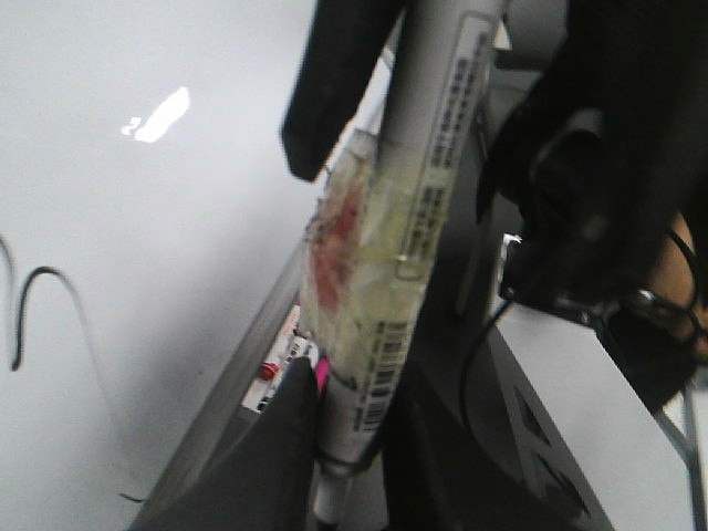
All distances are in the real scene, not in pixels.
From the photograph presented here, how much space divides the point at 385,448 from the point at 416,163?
0.06 meters

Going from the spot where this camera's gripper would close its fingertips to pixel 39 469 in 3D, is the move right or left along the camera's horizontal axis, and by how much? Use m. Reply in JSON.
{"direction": "left", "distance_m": 0.132}

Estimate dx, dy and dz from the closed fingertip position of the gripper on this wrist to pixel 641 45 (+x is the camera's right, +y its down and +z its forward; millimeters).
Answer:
(63, -76, 5)

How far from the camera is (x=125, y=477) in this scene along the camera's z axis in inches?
10.24

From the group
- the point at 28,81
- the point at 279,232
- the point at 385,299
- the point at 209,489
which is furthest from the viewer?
the point at 279,232

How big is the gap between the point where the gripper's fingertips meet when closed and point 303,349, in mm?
399

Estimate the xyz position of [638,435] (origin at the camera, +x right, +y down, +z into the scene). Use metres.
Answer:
(0.256, 0.172, 0.495)

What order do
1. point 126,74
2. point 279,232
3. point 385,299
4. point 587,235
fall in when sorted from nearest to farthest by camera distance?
point 385,299
point 587,235
point 126,74
point 279,232

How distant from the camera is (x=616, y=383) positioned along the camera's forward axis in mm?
516

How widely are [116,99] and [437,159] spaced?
26.7cm

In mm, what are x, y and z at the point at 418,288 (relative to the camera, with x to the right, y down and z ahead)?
(11, 8, 93)

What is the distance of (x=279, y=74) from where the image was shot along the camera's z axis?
41.3 cm

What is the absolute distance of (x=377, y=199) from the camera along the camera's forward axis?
8.4 centimetres

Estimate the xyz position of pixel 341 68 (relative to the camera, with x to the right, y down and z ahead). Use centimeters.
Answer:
(-0.2, -2.9, 9.0)

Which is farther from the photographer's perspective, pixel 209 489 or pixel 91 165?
pixel 91 165

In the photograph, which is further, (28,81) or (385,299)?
(28,81)

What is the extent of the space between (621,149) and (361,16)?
2.95 inches

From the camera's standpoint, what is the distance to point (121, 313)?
0.27 meters

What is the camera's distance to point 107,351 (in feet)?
0.87

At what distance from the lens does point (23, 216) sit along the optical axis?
0.25 m

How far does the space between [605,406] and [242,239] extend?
37.0cm

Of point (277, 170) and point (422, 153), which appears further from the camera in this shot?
point (277, 170)

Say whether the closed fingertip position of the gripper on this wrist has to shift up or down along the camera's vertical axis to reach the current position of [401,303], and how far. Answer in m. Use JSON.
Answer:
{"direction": "up", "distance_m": 0.023}

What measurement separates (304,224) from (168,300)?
13.1 centimetres

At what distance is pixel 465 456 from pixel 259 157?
0.32 meters

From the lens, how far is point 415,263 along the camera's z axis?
9.1 cm

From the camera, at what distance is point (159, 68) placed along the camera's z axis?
1.067 ft
